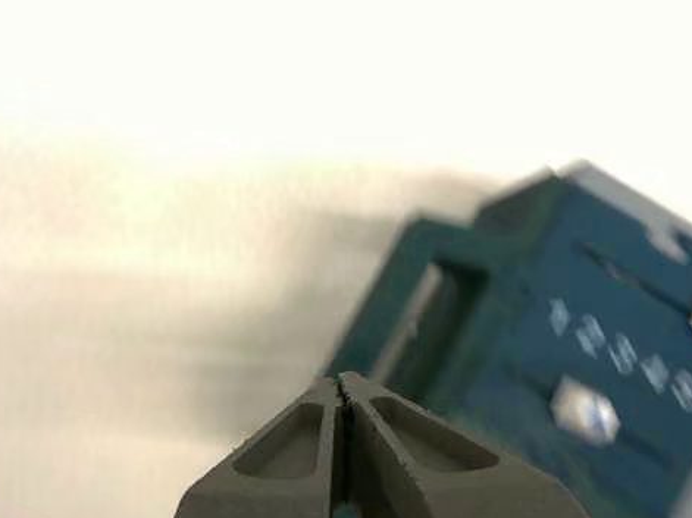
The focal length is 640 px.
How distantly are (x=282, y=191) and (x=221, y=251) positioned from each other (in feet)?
0.145

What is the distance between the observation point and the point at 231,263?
0.320m

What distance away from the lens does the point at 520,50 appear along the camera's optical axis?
356 millimetres

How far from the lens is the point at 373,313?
0.818 ft

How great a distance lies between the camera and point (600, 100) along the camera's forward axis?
36.1cm

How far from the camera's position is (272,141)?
329 mm

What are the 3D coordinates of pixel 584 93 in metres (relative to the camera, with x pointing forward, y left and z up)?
(0.359, -0.128, 0.090)

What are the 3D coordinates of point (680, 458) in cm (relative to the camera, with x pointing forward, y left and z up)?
(25.5, -13.1, -7.9)

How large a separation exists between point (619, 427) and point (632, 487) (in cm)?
2.4

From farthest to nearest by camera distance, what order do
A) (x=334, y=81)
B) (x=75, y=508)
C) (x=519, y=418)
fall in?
(x=334, y=81), (x=75, y=508), (x=519, y=418)

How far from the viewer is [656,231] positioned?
263 mm

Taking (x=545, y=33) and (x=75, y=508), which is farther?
(x=545, y=33)

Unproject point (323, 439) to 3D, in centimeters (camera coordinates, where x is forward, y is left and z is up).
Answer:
(10.2, 0.4, -2.9)

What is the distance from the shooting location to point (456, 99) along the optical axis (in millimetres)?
347

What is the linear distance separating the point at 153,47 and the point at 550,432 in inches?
10.24

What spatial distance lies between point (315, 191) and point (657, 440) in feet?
0.622

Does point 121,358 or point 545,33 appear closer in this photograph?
point 121,358

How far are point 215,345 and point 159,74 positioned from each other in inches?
5.57

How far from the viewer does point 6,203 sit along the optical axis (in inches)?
11.97

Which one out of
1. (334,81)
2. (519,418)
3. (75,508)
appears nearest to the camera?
(519,418)

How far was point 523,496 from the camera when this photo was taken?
0.264 feet

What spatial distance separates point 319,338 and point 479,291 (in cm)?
9.9
